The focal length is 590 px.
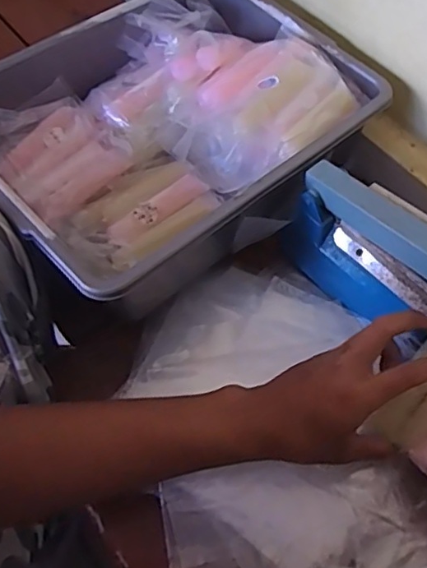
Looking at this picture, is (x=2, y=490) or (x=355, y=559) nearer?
(x=2, y=490)

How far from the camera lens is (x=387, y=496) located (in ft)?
1.685

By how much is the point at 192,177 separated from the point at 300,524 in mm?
355

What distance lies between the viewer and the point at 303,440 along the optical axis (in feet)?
1.549

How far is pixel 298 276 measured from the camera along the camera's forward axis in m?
0.616

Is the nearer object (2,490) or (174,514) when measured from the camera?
(2,490)

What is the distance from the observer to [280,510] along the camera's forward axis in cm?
51.3

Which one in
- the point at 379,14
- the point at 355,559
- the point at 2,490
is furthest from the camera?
the point at 379,14

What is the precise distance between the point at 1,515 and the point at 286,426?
0.210 meters

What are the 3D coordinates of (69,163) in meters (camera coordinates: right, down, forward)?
(-0.153, -0.133, 0.641)

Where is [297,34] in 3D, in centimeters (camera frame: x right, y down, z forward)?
(9.6, -28.6, 63.5)

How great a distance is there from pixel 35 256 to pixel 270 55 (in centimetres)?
32.0

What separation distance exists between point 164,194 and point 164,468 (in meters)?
0.278

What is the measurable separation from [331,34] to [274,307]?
32.5cm

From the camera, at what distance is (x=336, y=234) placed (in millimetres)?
553

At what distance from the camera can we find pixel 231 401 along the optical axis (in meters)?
0.488

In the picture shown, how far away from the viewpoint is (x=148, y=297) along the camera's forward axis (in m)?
0.608

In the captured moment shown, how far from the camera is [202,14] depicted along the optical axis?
2.161ft

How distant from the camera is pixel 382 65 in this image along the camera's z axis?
24.42 inches

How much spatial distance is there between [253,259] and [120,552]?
0.953ft

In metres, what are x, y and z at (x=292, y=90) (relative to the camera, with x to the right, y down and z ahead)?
(0.084, -0.204, 0.592)

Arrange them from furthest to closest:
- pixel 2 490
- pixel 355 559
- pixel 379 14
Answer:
1. pixel 379 14
2. pixel 355 559
3. pixel 2 490
